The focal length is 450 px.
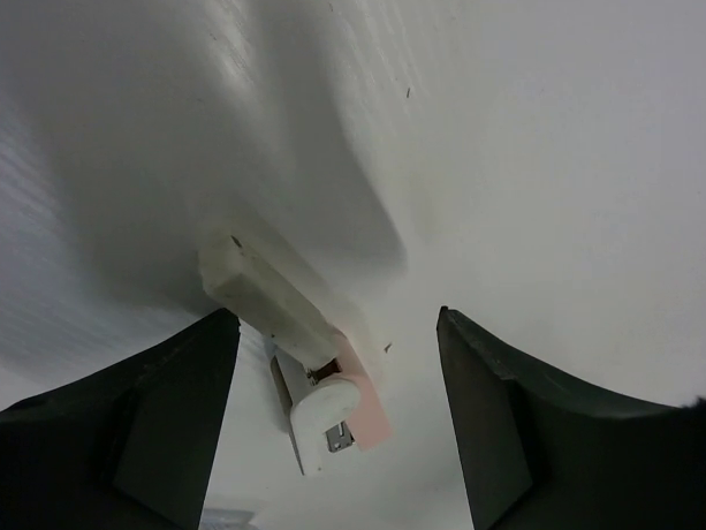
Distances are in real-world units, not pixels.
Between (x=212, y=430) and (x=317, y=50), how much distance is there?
105 mm

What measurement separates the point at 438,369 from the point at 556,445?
0.529 ft

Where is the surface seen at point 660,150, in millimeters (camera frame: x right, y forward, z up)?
(132, 191, 49)

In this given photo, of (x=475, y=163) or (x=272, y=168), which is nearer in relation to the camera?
(x=272, y=168)

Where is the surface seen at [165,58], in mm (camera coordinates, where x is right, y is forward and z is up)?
(-42, 101, 46)

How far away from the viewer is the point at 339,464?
23.9 cm

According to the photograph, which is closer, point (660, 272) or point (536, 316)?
point (536, 316)

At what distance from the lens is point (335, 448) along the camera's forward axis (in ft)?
0.606

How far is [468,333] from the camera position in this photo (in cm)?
11.6

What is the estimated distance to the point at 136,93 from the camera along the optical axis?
4.03 inches

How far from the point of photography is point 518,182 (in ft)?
0.550

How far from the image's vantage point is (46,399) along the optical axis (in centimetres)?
7.7

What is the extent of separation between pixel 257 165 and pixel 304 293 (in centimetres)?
5.1

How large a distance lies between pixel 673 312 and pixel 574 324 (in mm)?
101

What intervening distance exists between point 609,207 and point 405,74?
12.8 centimetres

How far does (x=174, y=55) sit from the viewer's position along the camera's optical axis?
0.332 ft

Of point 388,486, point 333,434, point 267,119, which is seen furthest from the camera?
point 388,486

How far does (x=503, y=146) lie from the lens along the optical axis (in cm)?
15.5

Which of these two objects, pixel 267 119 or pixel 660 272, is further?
pixel 660 272

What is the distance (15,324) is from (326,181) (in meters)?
0.095

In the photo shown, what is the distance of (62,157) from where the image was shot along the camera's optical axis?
104mm

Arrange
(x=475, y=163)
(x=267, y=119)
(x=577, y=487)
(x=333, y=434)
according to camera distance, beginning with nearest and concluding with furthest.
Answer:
(x=577, y=487) → (x=267, y=119) → (x=475, y=163) → (x=333, y=434)

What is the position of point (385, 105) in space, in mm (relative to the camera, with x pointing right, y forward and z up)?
(9, 129, 46)
